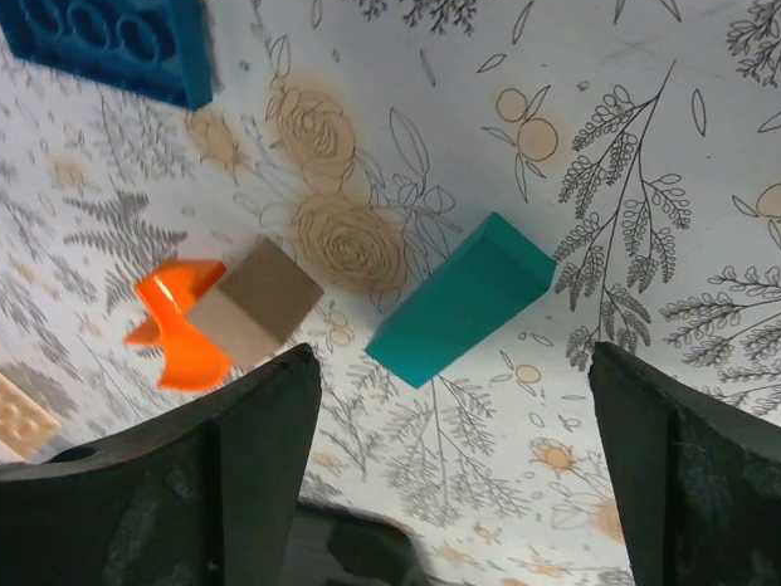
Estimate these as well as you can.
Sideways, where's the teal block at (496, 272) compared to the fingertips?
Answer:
Right by 1.1 centimetres
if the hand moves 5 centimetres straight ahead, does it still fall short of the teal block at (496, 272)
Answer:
No
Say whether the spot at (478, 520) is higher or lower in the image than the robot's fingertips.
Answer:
Lower
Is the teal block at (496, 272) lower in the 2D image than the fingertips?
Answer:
No
